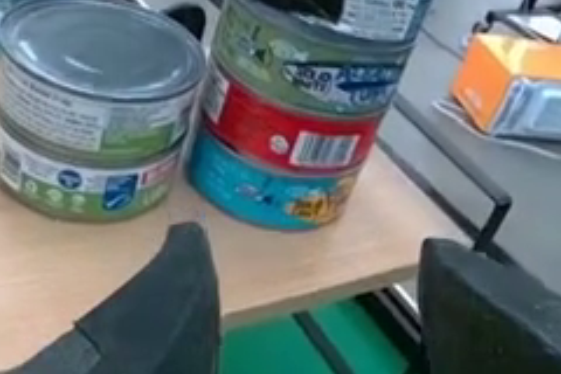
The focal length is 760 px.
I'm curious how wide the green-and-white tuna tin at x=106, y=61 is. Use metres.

~0.075 metres

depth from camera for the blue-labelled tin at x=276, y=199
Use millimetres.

~333 millimetres

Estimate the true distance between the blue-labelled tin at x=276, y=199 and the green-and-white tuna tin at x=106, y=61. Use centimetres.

~9.5 centimetres

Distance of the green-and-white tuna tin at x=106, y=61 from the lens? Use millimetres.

~301 millimetres

